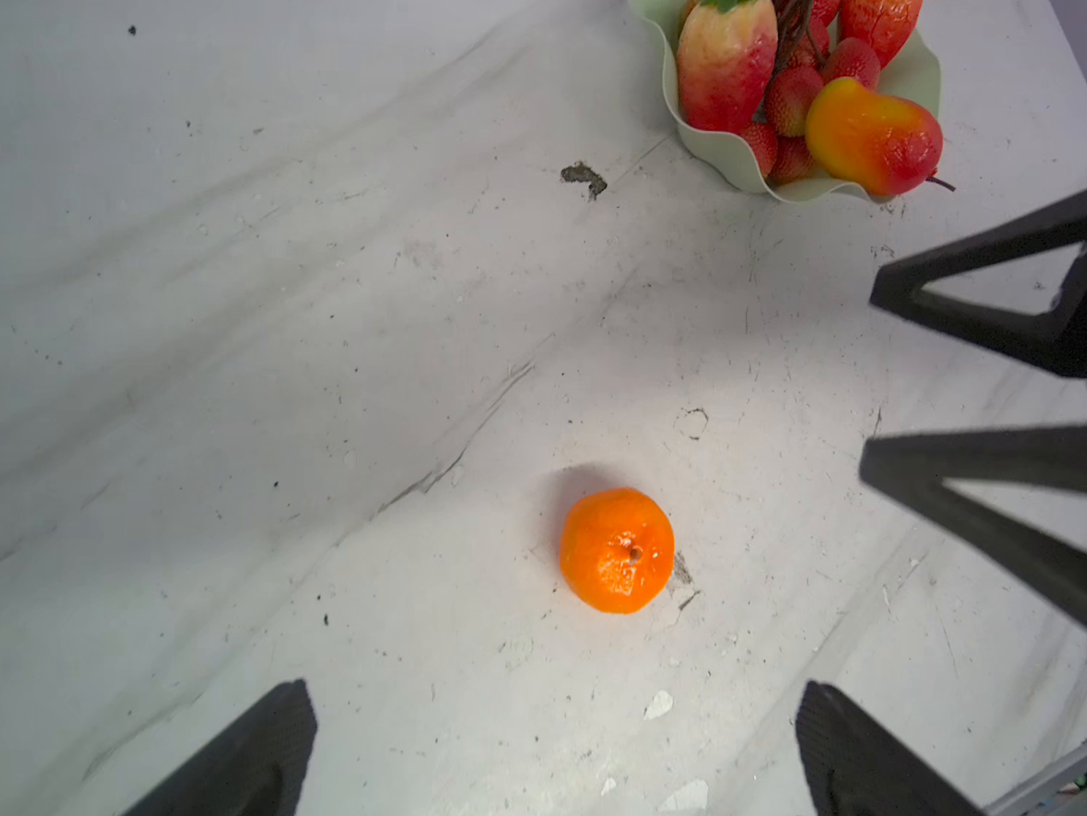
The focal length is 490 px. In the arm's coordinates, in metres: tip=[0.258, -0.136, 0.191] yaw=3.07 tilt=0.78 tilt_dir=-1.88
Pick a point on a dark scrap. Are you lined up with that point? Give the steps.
Dark scrap: at (574, 175)
Going straight down, the gripper lands at: (482, 639)
Gap right in the image ≈ 0.051 m
Gap up in the image ≈ 0.271 m
Image right, in the arm's axes = (cos(yaw), sin(yaw)) = (cos(3.07), sin(3.07)) = (-0.997, 0.072)
Image up, in the arm's axes = (-sin(yaw), cos(yaw)) = (-0.072, -0.997)
Move = gap right * image right + gap up * image up = 0.051 * (-0.997, 0.072) + 0.271 * (-0.072, -0.997) = (-0.070, -0.267) m
Goal = tip + move = (0.258, -0.136) + (-0.070, -0.267) = (0.188, -0.403) m
Length of the move = sqrt((-0.070)^2 + (-0.267)^2) = 0.276 m
Lined up (within 0.02 m)? 0.276 >= 0.02, so no
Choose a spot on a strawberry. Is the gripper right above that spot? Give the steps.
Strawberry: at (726, 53)
Going straight down, the gripper lands at: (482, 639)
Gap right in the image ≈ 0.117 m
Gap up in the image ≈ 0.292 m
Image right, in the arm's axes = (cos(yaw), sin(yaw)) = (cos(3.07), sin(3.07)) = (-0.997, 0.072)
Image up, in the arm's axes = (-sin(yaw), cos(yaw)) = (-0.072, -0.997)
Move = gap right * image right + gap up * image up = 0.117 * (-0.997, 0.072) + 0.292 * (-0.072, -0.997) = (-0.138, -0.283) m
Goal = tip + move = (0.258, -0.136) + (-0.138, -0.283) = (0.120, -0.419) m
Length of the move = sqrt((-0.138)^2 + (-0.283)^2) = 0.315 m
Lined up (within 0.02 m)? 0.315 >= 0.02, so no
